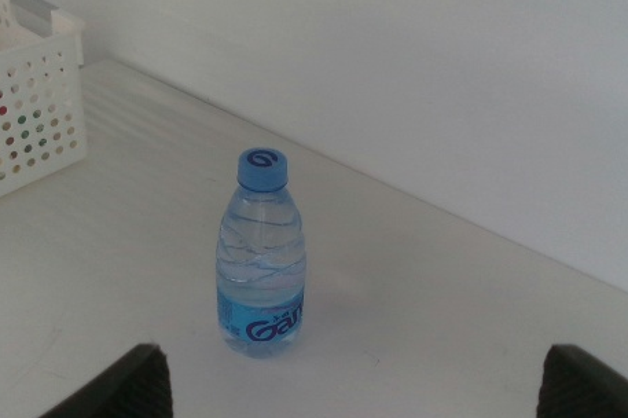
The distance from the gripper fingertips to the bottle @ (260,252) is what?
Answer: I'd put it at 29.9 centimetres.
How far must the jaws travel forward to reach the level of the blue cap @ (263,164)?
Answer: About 28.2 centimetres.
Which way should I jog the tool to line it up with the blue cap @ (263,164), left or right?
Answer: left
